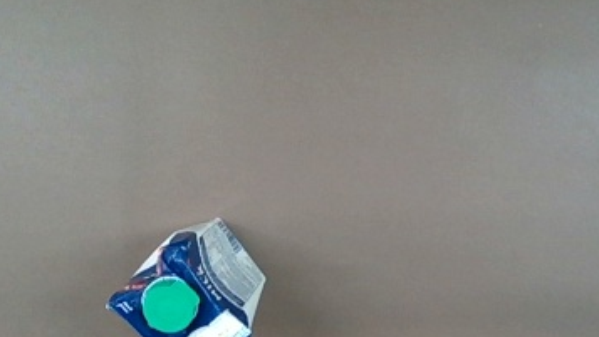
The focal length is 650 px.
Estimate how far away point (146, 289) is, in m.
0.386
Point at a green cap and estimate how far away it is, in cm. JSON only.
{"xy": [170, 300], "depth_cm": 38.3}
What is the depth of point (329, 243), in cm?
57.7
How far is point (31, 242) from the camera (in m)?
0.564
